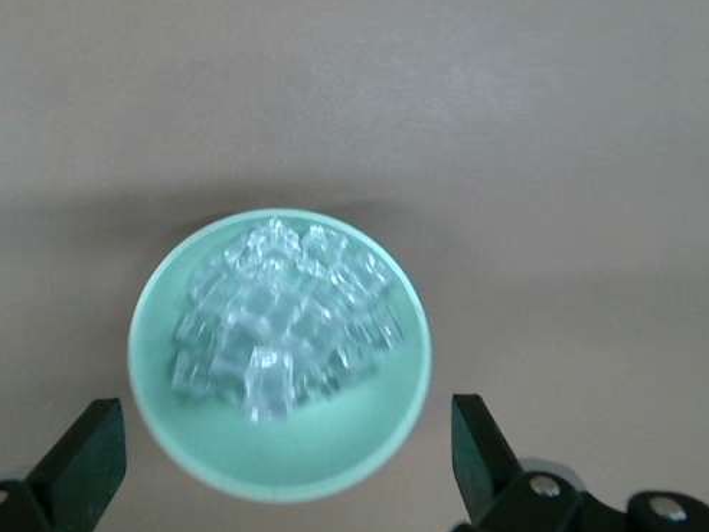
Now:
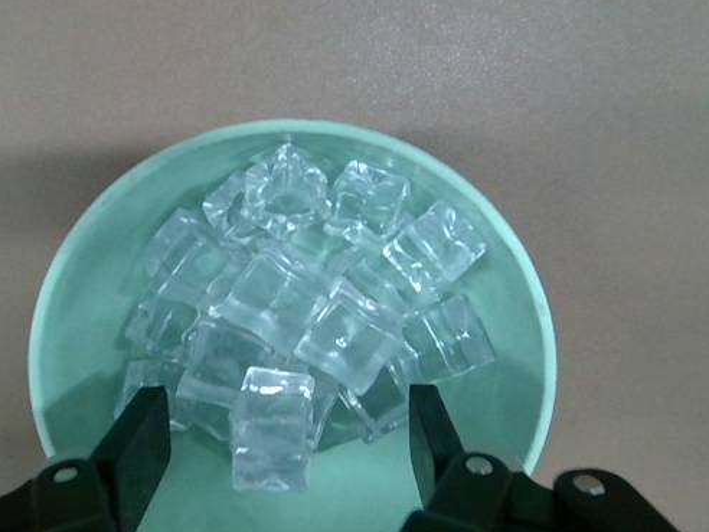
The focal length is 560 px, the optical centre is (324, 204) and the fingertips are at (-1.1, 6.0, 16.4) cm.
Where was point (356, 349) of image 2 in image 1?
[318, 341]
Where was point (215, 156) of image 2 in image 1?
[232, 227]
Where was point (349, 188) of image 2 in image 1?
[310, 244]
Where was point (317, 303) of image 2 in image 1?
[294, 312]
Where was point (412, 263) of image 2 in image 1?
[350, 287]
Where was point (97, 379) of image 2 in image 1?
[161, 362]
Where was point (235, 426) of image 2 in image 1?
[246, 384]
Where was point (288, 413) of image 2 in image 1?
[277, 377]
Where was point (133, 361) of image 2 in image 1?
[181, 352]
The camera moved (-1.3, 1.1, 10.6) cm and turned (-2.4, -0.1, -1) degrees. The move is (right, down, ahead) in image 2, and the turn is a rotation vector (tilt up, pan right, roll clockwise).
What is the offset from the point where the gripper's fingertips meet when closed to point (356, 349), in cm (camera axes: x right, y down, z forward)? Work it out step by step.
Same point in image 1: (318, 341)
Lens distortion: small
With the camera's turn undone = (318, 341) rotated by (2.4, 0.1, 1) degrees = (317, 316)
Parallax in x = 317 − 356 = -39 px
Pixels from centre = 317 − 324 = -7 px
Depth = (focal length × move right − pixels from centre × move ahead) ÷ parallax = (560 × (-1.3) − (-7) × 10.6) ÷ (-39) = (-728 − (-74.2)) ÷ (-39) = -653.8 ÷ (-39) = 16.8 cm
Right of the camera = (x − centre x) × depth ÷ focal length = (356 − 324) × 16.8 ÷ 560 = 1.0 cm
Down from the camera = (y − centre y) × depth ÷ focal length = (349 − 204) × 16.8 ÷ 560 = 4.3 cm
From the fingertips = (right, down, depth) − fingertips = (1.0, 4.3, 16.8) − (-1.1, 6.0, 16.4) = (2.1, -1.7, 0.4) cm
Is that point where the fingertips would close? maybe
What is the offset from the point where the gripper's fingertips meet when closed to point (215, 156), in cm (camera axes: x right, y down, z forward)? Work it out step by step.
Same point in image 1: (232, 227)
Lens distortion: small
With the camera's turn undone = (232, 227) rotated by (2.4, 0.1, 1) degrees = (233, 202)
Parallax in y = 202 − 156 = 46 px
Pixels from centre = 202 − 204 = -2 px
Depth = (focal length × move down − pixels from centre × move ahead) ÷ parallax = (560 × 1.1 − (-2) × 10.6) ÷ 46 = (616 − (-21.2)) ÷ 46 = 637.2 ÷ 46 = 13.9 cm
Right of the camera = (x − centre x) × depth ÷ focal length = (215 − 324) × 13.9 ÷ 560 = -2.7 cm
Down from the camera = (y − centre y) × depth ÷ focal length = (156 − 204) × 13.9 ÷ 560 = -1.2 cm
From the fingertips = (right, down, depth) − fingertips = (-2.7, -1.2, 13.9) − (-1.1, 6.0, 16.4) = (-1.6, -7.2, -2.5) cm
Is that point where the fingertips would close? no
